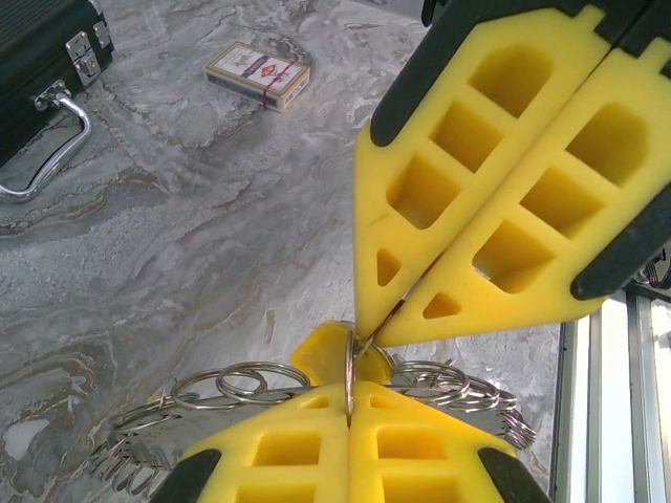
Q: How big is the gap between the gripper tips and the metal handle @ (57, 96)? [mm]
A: 379 mm
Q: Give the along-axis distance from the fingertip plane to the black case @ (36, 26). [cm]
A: 30.1 cm
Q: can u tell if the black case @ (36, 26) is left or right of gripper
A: left
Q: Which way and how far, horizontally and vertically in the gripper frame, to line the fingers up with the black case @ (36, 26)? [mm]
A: left 249 mm; up 94 mm
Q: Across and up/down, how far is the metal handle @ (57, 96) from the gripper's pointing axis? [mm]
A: left 240 mm; up 42 mm
